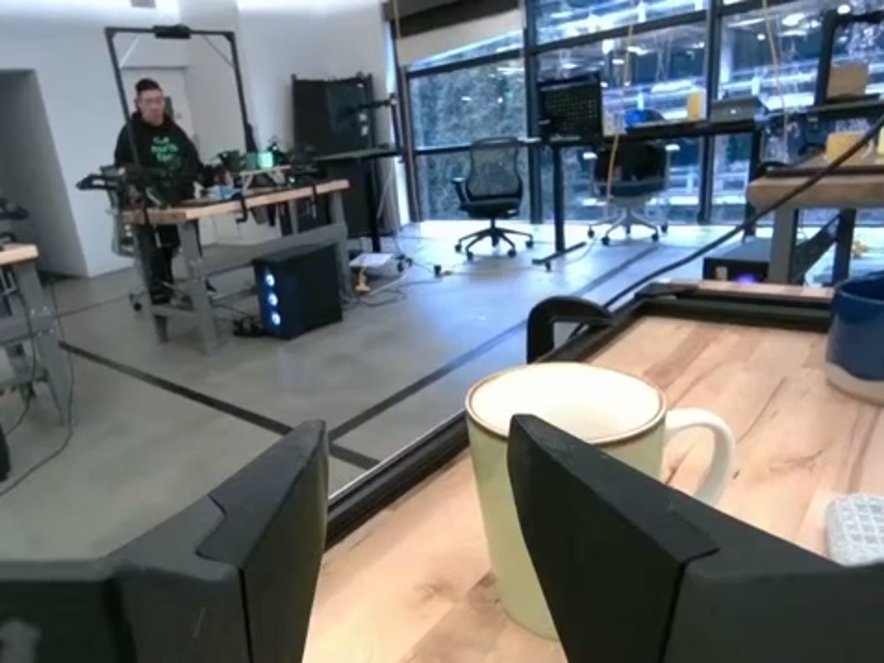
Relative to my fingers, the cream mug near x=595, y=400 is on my right.
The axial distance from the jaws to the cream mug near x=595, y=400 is 166 mm.
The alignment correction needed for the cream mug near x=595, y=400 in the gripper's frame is 103 mm to the right and 72 mm down.
